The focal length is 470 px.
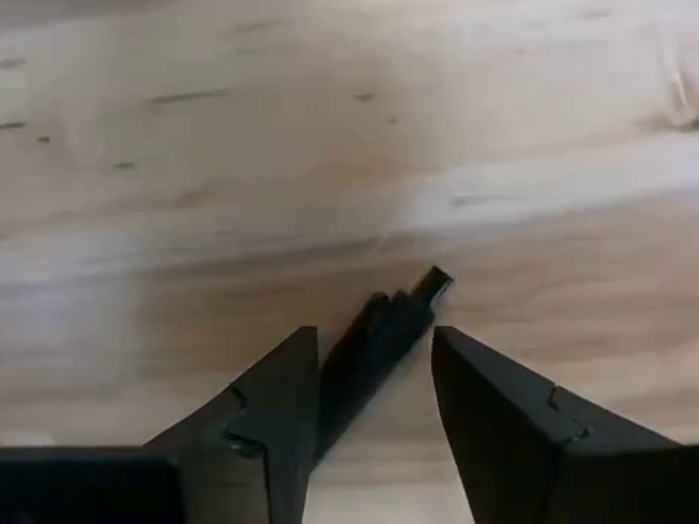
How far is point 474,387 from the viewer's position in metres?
0.08

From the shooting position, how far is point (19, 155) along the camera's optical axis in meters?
0.11

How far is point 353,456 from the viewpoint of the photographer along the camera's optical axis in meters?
0.12

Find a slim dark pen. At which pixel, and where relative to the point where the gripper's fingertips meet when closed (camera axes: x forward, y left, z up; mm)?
(391, 334), offset (3, -2, 2)

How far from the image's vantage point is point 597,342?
116mm

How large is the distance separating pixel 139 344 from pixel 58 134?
0.05 metres

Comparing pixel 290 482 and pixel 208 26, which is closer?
pixel 290 482

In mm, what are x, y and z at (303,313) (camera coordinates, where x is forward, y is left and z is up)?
(115, 11, -13)

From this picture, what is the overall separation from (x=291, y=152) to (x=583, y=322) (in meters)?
0.08

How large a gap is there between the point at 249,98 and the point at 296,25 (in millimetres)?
19

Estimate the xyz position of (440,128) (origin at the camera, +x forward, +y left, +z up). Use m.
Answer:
(0.109, -0.021, 0.031)

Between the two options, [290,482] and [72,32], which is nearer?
[290,482]

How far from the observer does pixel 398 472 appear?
121mm

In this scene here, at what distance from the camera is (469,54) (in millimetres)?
107

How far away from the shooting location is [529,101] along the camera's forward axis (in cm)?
10.8

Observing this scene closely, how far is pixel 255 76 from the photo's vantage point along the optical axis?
4.26 inches
